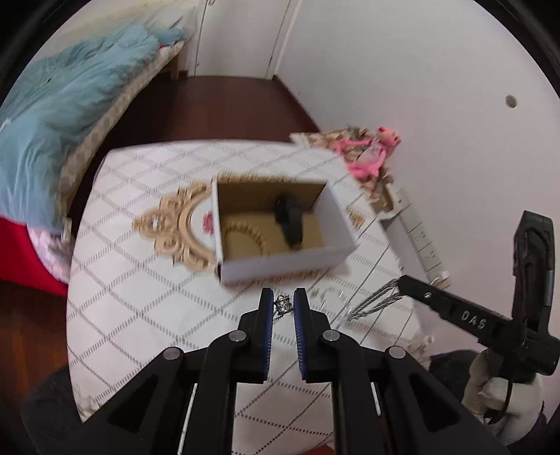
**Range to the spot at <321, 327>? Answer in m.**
The camera is 0.083 metres from the spot at <321, 327>.

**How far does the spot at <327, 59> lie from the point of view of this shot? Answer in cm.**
Depth: 107.5 centimetres.

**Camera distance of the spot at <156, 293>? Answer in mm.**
It's about 241 millimetres away.

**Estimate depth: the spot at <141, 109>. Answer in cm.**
Its depth is about 115.5 centimetres.

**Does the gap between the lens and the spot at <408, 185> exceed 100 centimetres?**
no

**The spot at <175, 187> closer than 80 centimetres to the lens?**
yes

